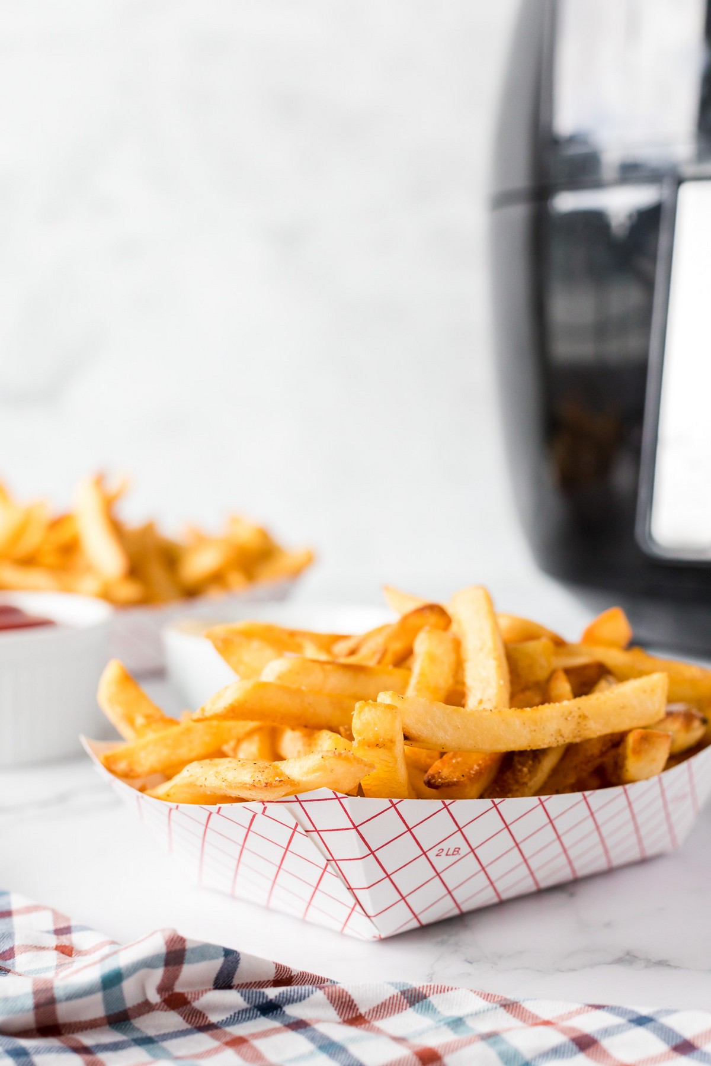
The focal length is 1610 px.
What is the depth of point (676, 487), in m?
0.652
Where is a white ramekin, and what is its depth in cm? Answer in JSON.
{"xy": [213, 668], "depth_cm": 57.2}
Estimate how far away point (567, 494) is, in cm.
69.0
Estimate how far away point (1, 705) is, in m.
0.574
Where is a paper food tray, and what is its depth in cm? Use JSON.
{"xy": [158, 616], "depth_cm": 66.6}
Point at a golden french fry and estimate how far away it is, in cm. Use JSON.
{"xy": [533, 719], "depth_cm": 43.2}
